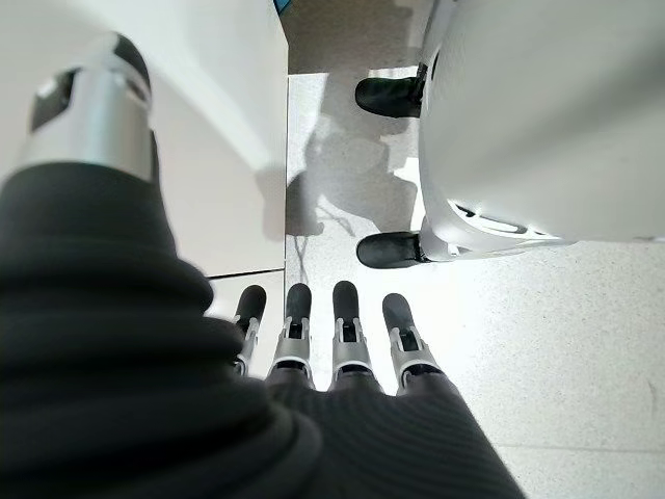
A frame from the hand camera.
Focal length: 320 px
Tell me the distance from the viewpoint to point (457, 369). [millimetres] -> 577 millimetres.
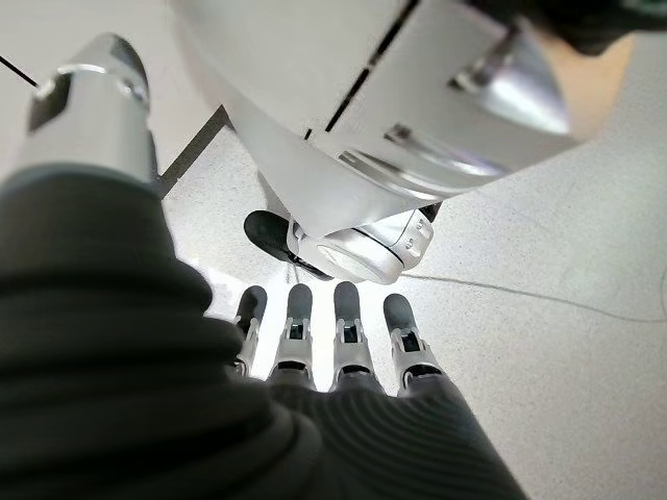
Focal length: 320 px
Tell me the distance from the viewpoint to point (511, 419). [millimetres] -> 625 millimetres.
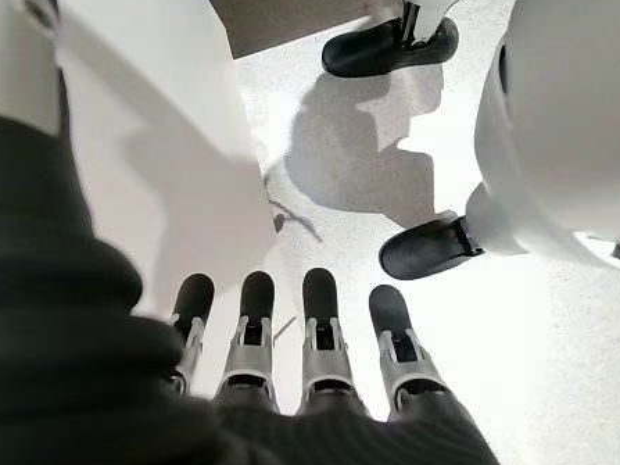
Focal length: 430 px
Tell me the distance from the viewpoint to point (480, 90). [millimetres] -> 630 millimetres.
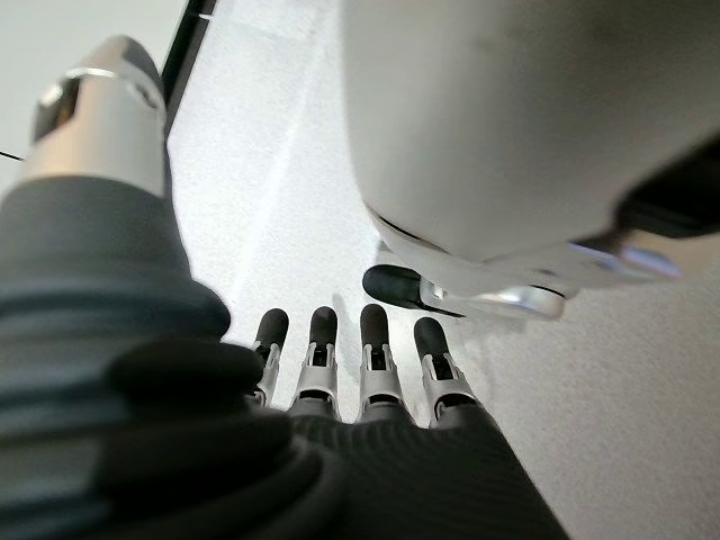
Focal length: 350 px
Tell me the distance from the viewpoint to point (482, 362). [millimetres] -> 618 millimetres.
